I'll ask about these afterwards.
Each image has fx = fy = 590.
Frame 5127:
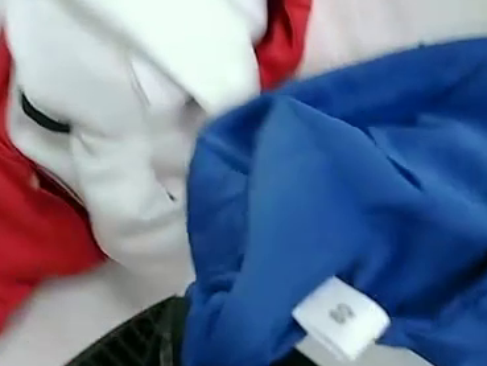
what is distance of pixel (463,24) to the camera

23.0 cm

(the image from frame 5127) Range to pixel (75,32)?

22.2 cm

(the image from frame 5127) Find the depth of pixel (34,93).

22.4 cm

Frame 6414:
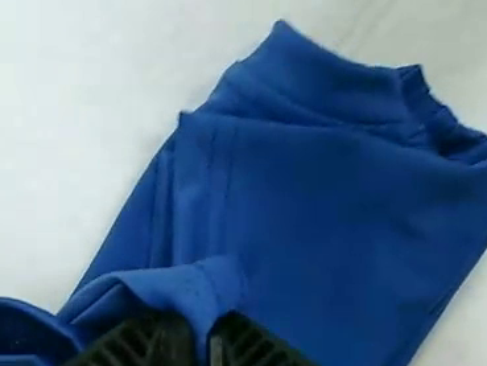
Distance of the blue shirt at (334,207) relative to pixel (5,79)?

12.8 cm

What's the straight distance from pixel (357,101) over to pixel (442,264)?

6.0 cm

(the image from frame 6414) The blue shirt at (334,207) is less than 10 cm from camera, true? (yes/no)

no

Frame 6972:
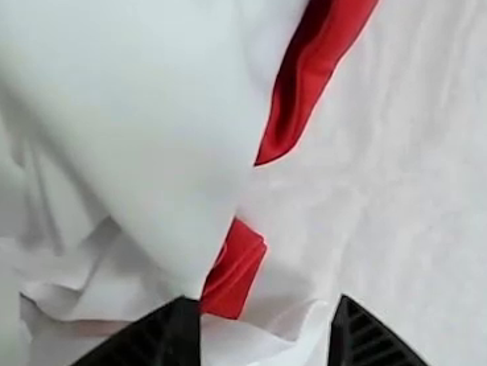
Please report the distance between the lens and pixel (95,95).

9.4 cm

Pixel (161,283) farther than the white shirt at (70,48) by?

3.9 cm

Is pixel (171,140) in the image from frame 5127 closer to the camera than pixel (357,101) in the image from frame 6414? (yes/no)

no

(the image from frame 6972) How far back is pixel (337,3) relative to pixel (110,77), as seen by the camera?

2.0 cm

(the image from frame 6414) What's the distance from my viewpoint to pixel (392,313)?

19.5 cm

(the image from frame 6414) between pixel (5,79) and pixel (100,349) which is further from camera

pixel (5,79)

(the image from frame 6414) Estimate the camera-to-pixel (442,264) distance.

19.4 cm

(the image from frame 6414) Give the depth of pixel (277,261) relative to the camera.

19.6 cm

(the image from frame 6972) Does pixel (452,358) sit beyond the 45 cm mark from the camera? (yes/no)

no

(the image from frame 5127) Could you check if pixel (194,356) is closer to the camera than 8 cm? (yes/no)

no

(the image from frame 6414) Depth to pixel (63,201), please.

22.0 cm

